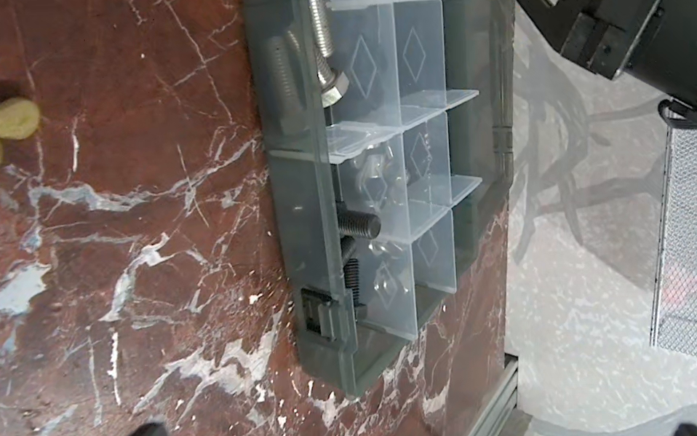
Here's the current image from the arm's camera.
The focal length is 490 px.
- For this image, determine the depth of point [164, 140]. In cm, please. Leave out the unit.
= 24.5
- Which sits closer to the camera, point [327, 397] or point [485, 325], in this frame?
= point [327, 397]
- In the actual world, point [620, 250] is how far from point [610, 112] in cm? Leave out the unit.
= 17.7
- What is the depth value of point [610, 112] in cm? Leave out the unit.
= 59.6
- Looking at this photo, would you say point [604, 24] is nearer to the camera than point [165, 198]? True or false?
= true
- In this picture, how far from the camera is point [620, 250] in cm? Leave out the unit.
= 62.8
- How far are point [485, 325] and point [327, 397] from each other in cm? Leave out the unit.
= 32.3
